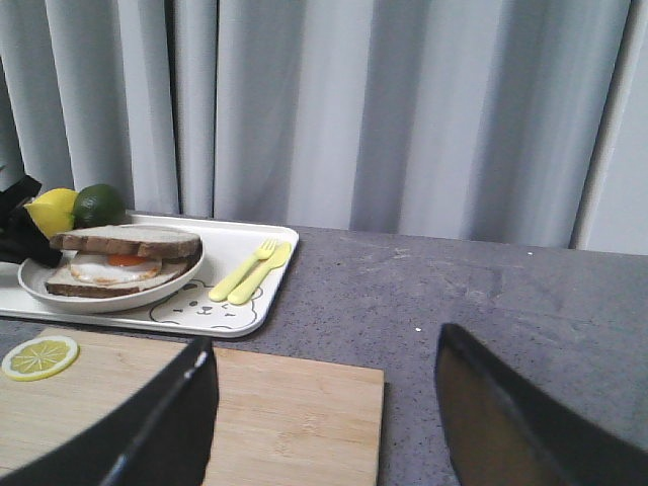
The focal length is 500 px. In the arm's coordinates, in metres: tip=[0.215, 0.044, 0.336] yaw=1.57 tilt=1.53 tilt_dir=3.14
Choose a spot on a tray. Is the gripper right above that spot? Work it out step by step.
Tray: pixel (185, 313)
Spot straight below the gripper: below the picture
Offset right in the picture ~ -0.152 m
Offset up in the picture ~ 0.364 m
Picture right, in the arm's axes = (cos(yaw), sin(yaw)) = (cos(1.57), sin(1.57)) = (0.001, 1.000)
Picture up, in the arm's axes = (-sin(yaw), cos(yaw)) = (-1.000, 0.001)
Move = offset right * picture right + offset up * picture up = -0.152 * (0.001, 1.000) + 0.364 * (-1.000, 0.001) = (-0.364, -0.152) m
Target = tip + move = (0.215, 0.044) + (-0.364, -0.152) = (-0.149, -0.108) m
Distance to move = sqrt((-0.364)**2 + (-0.152)**2) = 0.394 m
Lined up (within 0.02 m)? 0.394 >= 0.02, so no
